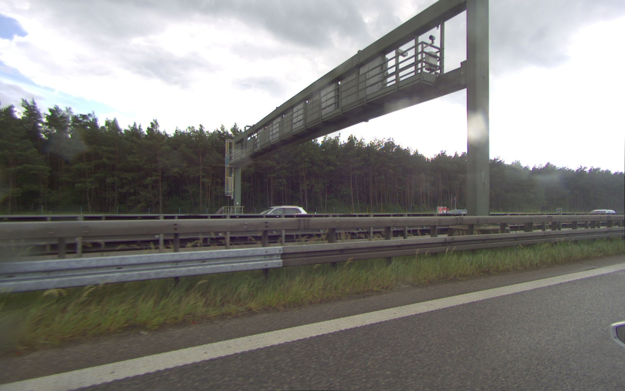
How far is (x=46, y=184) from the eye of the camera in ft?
133

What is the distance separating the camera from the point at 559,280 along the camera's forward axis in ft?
20.4

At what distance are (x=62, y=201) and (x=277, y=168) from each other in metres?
29.4

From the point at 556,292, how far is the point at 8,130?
48.1 m

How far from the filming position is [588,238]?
35.7 feet

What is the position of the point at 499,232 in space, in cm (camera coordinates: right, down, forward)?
(451, 81, 784)

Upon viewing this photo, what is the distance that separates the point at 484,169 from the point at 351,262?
6404mm

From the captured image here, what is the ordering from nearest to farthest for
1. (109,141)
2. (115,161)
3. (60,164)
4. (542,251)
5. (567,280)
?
(567,280), (542,251), (115,161), (109,141), (60,164)

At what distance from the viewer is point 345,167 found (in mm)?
56481

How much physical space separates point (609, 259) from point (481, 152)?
4.19 m

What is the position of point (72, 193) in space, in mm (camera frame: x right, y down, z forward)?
(-33375, -648, 44052)

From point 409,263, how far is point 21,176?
58166 millimetres

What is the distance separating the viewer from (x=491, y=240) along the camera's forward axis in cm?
748

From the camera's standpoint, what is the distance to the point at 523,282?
597cm

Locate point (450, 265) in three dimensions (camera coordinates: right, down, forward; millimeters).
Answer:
(2662, 1268, 6295)

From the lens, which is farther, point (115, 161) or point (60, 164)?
point (60, 164)

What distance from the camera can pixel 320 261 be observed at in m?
5.28

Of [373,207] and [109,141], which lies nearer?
[109,141]

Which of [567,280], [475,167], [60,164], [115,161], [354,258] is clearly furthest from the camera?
[60,164]

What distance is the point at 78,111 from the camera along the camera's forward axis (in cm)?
4656

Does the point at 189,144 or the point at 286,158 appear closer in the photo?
the point at 189,144

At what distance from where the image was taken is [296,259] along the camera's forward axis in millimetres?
5070

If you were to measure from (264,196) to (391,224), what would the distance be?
60.1 metres
